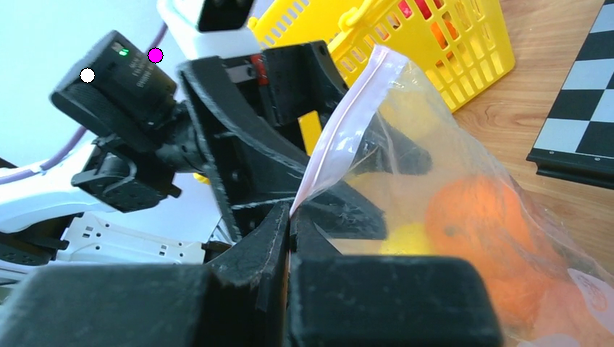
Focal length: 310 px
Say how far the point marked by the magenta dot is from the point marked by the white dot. Close to 59.1 cm.
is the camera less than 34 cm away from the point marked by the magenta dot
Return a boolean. false
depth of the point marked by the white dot Depth: 18.3 cm.
